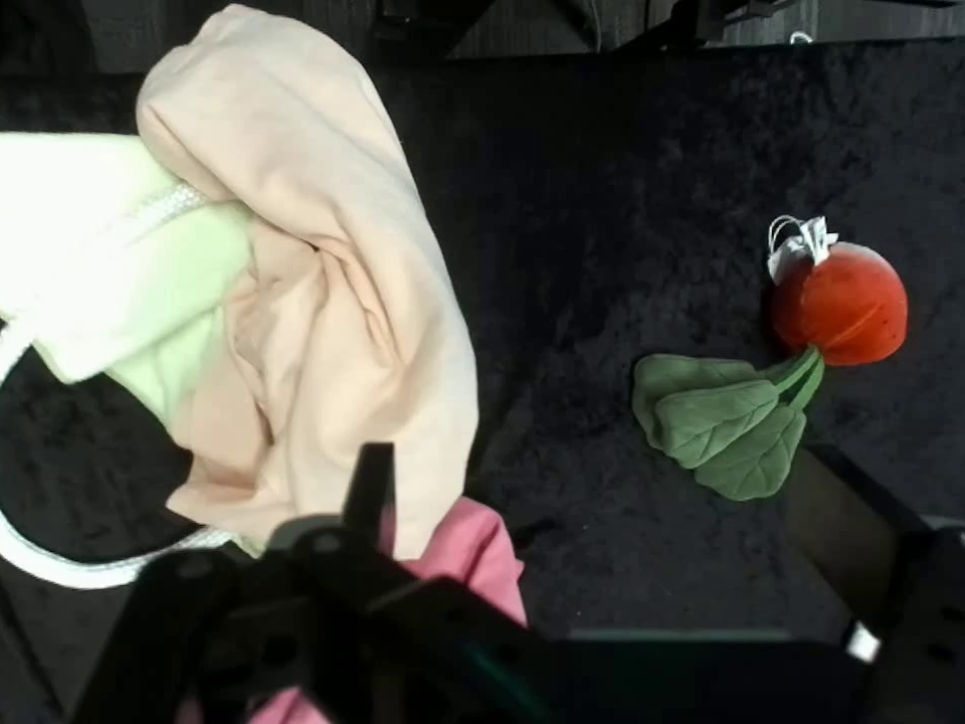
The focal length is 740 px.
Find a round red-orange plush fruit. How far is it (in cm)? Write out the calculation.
Pixel: (839, 305)
Opposite edges: (839, 242), (839, 365)
Apparent size = 365 − 242 = 123 px
Real size ≈ 7.7 cm
Depth = focal length × real size ÷ apparent size = 740 × 7.7 ÷ 123 = 46.3 cm
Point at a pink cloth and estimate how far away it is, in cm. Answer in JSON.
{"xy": [468, 554], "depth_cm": 44.8}
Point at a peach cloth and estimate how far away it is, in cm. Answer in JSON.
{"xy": [344, 373], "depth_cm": 35.2}
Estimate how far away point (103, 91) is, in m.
0.388
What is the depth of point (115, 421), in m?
0.413
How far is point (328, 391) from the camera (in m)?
0.350
